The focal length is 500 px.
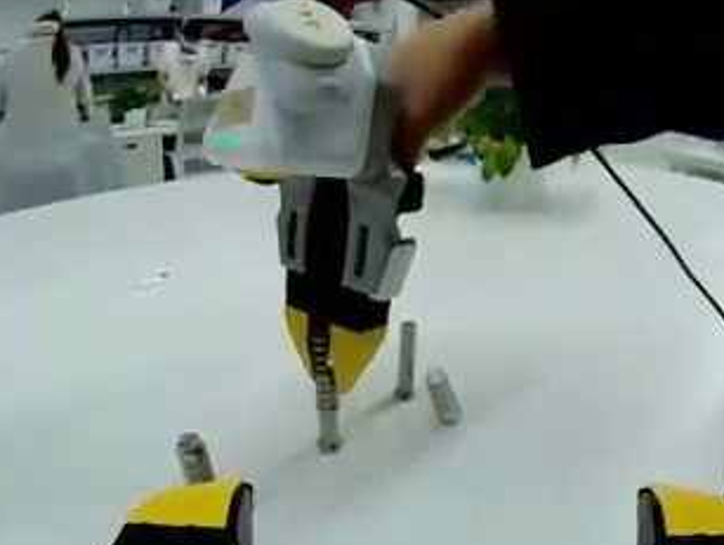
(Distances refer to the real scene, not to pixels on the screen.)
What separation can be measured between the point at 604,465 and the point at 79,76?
8.644ft

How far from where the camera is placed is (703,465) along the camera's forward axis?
0.258 m

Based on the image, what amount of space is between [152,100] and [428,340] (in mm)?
3637

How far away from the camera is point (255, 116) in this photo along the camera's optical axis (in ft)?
0.629

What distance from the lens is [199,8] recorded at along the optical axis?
4990 millimetres

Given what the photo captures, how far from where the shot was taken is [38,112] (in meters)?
1.902

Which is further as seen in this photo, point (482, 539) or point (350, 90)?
point (482, 539)

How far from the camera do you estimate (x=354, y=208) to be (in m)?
0.248

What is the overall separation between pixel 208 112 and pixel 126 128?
0.660 meters

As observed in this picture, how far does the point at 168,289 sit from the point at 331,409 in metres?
0.331

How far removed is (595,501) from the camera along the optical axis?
248mm

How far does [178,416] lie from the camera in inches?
13.09

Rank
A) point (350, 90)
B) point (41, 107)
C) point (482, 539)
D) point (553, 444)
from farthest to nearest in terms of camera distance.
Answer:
point (41, 107) > point (553, 444) > point (482, 539) > point (350, 90)

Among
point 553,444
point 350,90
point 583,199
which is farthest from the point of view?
point 583,199

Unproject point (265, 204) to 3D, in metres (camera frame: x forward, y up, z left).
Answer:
(0.937, 0.128, 0.187)

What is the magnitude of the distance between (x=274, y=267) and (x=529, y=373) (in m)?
0.344

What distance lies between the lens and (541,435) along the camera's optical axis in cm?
31.1

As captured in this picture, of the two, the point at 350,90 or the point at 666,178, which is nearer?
the point at 350,90

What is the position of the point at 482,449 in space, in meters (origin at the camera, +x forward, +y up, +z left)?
(0.303, -0.116, -0.075)

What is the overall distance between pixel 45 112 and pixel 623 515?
2.537 m

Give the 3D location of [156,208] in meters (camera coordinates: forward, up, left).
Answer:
(0.904, 0.118, 0.400)

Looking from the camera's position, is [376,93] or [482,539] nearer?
[376,93]

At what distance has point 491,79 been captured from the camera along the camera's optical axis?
0.244 metres
